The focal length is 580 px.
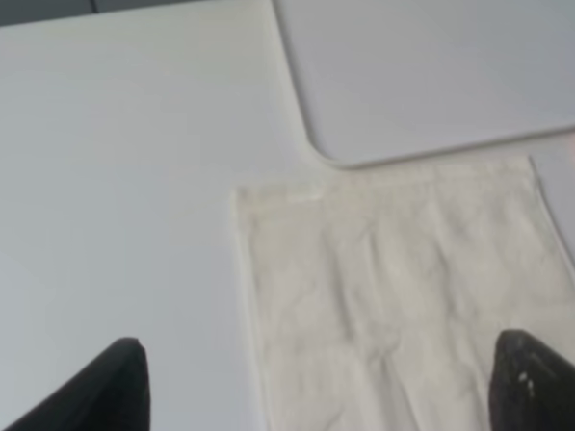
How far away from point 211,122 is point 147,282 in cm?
15.3

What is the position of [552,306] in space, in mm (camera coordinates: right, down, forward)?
(199, 68, 439)

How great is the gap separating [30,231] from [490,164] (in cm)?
37.5

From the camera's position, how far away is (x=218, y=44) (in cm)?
54.9

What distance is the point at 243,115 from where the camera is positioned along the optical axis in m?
0.513

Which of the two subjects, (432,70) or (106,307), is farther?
(432,70)

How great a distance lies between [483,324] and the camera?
0.428 metres

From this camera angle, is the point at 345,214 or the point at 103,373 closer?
the point at 103,373

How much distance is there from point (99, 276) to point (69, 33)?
248 millimetres

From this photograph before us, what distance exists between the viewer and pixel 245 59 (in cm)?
54.3

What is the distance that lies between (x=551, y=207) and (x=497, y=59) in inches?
6.38

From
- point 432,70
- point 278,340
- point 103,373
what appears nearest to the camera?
point 103,373

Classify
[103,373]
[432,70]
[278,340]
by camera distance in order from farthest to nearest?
[432,70]
[278,340]
[103,373]

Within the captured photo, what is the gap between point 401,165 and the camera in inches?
19.44

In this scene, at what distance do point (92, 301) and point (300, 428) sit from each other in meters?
0.172

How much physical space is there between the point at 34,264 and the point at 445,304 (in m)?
0.305

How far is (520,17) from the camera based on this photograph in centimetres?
58.8

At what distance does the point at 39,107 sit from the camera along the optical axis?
1.655ft

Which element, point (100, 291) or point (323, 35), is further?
point (323, 35)

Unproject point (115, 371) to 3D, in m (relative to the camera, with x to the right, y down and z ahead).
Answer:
(-0.030, 0.027, 0.104)

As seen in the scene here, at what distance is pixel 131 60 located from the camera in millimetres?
535

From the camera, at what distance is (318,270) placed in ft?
1.449

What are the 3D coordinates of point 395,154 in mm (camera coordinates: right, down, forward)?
(92, -52, 496)
